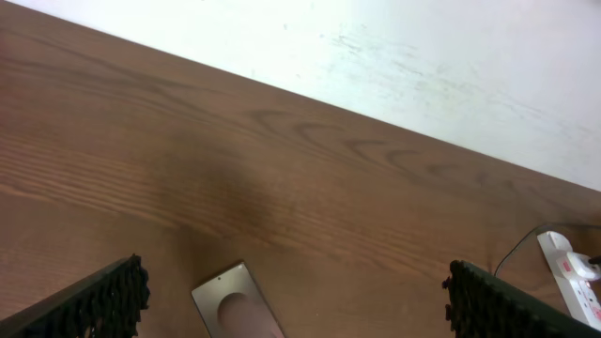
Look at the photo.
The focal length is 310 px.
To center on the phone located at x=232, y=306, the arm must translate left.
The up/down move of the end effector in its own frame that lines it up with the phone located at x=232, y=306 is 10 in down.
